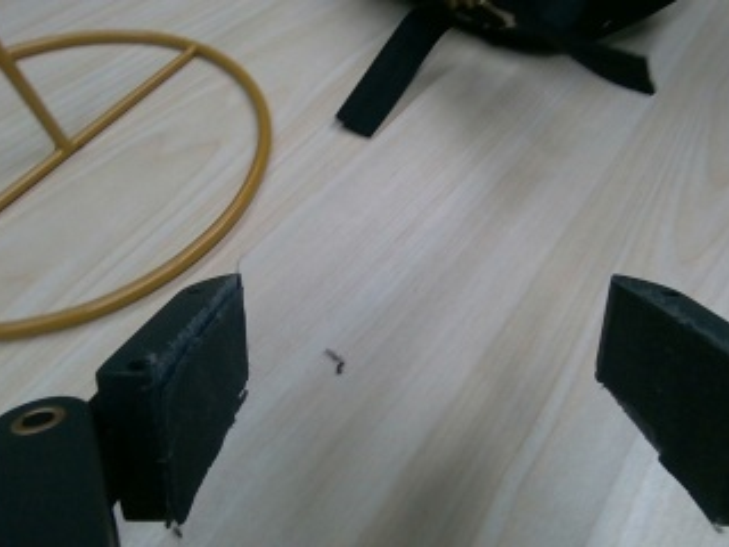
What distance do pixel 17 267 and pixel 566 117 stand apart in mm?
214

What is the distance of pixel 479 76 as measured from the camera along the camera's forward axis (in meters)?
0.22

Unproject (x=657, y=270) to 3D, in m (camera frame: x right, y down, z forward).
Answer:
(0.099, -0.001, 0.164)

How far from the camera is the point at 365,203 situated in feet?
0.59

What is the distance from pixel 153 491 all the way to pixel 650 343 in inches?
3.18

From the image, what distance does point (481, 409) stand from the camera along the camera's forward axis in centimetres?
14.0

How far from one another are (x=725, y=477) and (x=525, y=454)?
0.07m

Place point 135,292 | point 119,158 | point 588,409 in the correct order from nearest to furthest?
point 588,409
point 135,292
point 119,158

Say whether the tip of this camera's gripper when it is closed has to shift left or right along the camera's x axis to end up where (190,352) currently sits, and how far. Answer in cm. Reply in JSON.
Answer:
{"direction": "left", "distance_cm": 3.9}

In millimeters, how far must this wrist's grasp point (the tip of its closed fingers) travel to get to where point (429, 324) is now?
43

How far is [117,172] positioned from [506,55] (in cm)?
17.7

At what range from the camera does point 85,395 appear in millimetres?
142

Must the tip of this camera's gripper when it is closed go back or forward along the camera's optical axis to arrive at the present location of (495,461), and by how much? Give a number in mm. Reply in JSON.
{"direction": "forward", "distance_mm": 19}

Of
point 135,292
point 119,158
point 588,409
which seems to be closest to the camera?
point 588,409

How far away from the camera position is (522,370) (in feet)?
0.48

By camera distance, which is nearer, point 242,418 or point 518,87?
point 242,418

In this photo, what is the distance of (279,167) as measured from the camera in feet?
0.63

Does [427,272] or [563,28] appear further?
[563,28]

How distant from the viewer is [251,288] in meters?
0.16

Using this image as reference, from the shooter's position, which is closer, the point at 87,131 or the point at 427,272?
the point at 427,272

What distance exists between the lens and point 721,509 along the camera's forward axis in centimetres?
6.7

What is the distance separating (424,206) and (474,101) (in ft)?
0.21

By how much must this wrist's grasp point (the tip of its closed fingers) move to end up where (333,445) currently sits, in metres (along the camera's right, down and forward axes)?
(-0.022, 0.039, 0.022)

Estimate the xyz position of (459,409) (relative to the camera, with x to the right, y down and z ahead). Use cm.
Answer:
(2.7, 3.9, 14.0)

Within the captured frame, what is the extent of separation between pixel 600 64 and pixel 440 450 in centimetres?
13.6

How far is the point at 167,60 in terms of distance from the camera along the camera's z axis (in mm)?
230

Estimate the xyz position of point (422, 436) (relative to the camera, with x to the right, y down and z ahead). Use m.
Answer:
(0.016, 0.045, 0.136)
